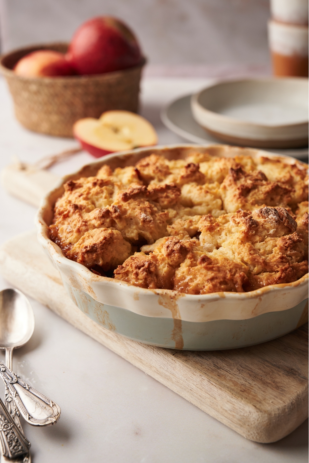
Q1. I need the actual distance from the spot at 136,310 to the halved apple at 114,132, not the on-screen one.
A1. 10.6 inches

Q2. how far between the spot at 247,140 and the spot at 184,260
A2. 8.1 inches

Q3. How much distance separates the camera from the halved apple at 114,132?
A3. 25.3 inches

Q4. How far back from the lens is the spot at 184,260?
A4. 16.8 inches

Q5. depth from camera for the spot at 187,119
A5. 26.1 inches

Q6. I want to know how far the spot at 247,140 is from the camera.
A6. 23.4 inches

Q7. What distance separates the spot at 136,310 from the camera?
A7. 16.3 inches

